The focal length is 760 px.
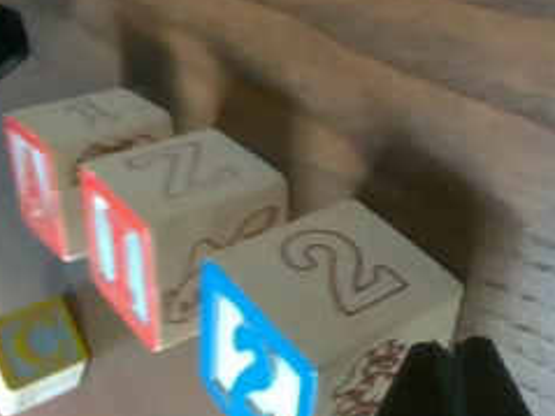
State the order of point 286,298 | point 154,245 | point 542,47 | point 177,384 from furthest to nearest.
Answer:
point 177,384
point 154,245
point 286,298
point 542,47

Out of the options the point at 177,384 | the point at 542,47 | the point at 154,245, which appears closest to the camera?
the point at 542,47

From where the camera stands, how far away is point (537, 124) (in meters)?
0.097

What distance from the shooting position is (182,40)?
6.93 inches

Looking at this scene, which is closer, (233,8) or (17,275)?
(233,8)

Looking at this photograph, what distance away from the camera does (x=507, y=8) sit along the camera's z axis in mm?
95

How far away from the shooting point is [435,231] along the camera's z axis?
0.122 m

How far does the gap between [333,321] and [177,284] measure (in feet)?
0.151

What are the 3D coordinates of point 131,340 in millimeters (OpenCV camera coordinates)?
(-46, 43, 271)

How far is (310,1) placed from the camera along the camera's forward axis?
0.430 feet

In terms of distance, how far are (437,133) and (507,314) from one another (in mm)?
30

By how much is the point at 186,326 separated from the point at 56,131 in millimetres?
59

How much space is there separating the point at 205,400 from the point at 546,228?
0.150 meters

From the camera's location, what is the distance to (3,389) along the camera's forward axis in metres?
0.307

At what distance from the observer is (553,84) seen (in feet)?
0.303

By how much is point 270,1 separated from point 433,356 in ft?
0.261

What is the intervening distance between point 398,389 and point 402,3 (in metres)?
0.059

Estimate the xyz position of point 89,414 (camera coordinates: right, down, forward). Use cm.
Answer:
(-7.5, 8.4, 34.7)

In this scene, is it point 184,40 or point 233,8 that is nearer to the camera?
point 233,8

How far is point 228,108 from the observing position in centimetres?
16.7

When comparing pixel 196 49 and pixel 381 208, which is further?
pixel 196 49

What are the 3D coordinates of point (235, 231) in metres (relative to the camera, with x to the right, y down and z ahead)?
(-0.007, 0.004, 0.152)

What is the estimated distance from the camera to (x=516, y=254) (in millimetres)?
108
